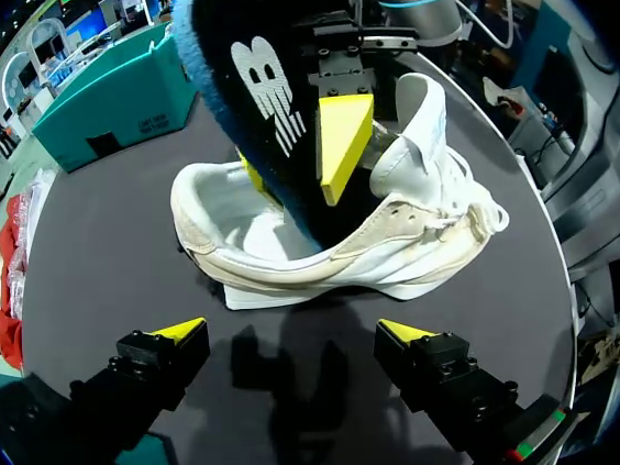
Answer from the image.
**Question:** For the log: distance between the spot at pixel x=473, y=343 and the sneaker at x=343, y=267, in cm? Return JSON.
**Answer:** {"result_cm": 18.7}

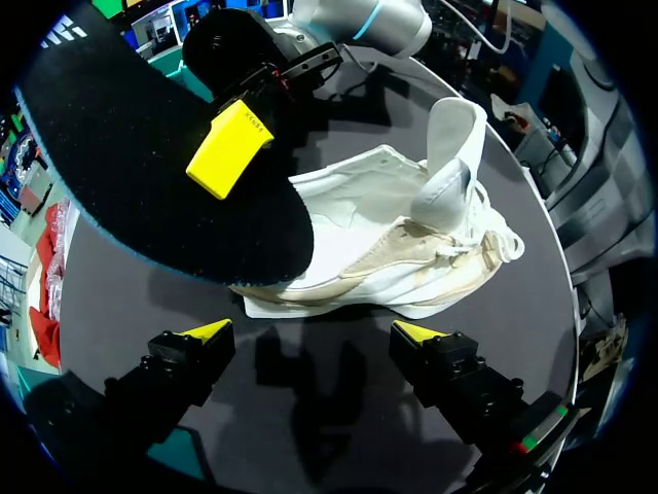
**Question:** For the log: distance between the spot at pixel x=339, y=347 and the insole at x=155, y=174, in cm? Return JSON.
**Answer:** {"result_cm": 18.5}

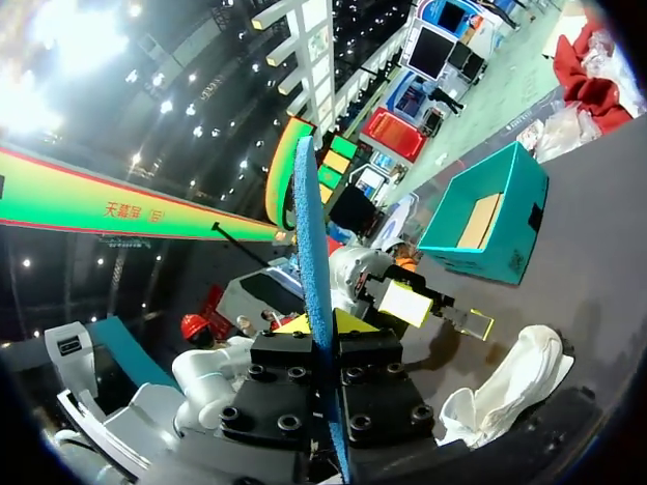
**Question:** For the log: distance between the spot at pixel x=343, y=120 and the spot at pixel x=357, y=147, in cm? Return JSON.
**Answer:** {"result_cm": 157.9}

